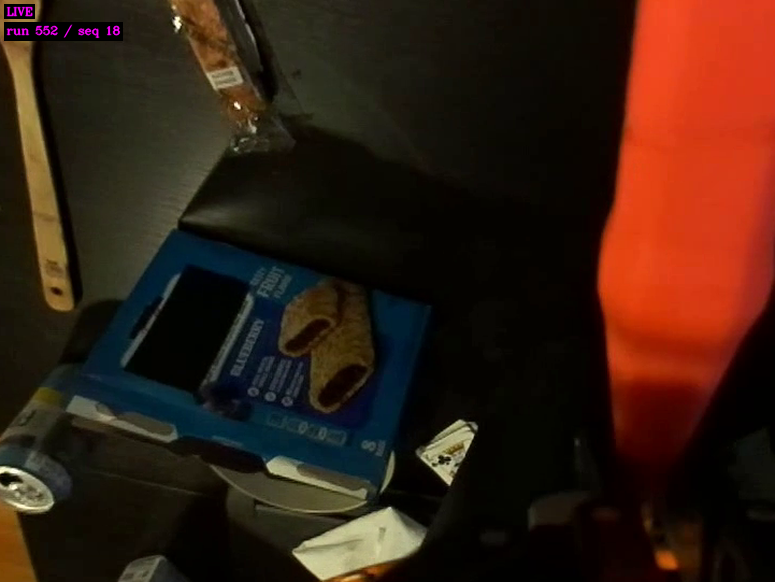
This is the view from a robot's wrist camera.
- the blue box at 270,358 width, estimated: 8.2 inches.
